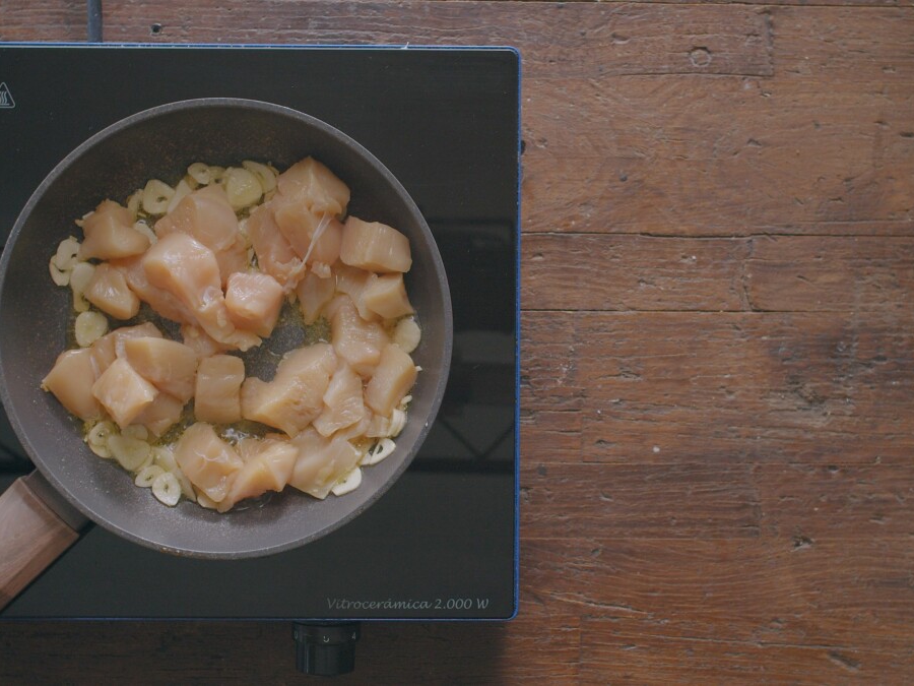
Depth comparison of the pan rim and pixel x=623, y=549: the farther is pixel x=623, y=549.
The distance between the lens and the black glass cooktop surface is 70.3 cm.
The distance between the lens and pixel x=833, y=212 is 77.5 cm.
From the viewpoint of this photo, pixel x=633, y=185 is 76.8 cm away.
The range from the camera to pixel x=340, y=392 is 67.5 cm.
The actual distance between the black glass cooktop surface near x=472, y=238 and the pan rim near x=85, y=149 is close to 20.6 cm.
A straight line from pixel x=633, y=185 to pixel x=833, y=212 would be 12.2 cm long.
